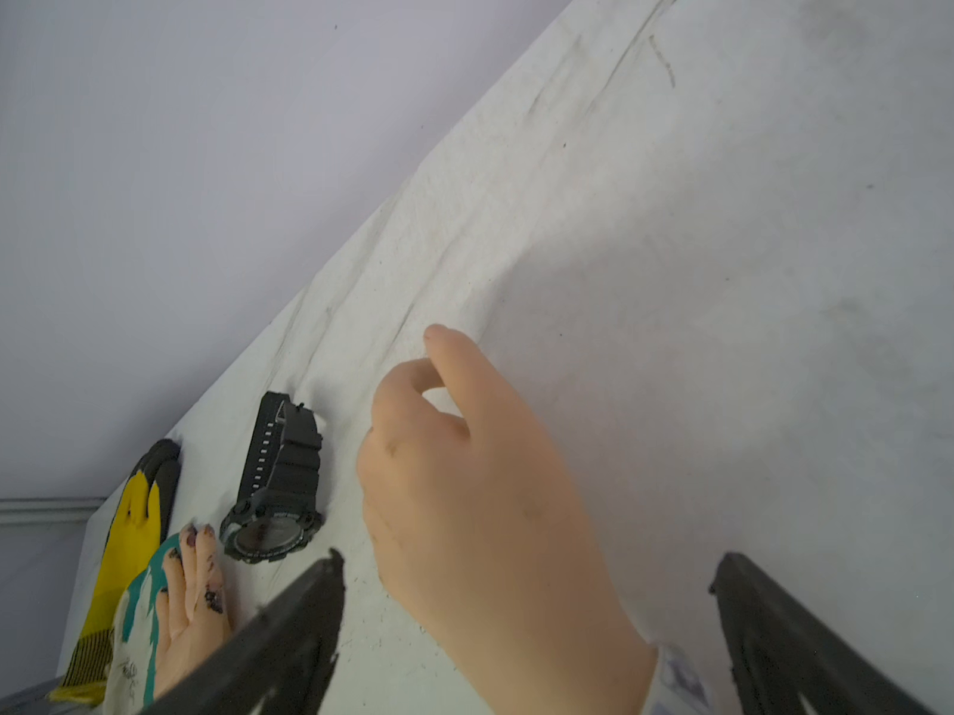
| the black watch seen at (271,522) offset from gripper (L/R) (centimetres) | left by 15.9 |
| forward gap from the fingertips along the tool axis to the black watch seen at (271,522) (centimetres) | 11.4 |
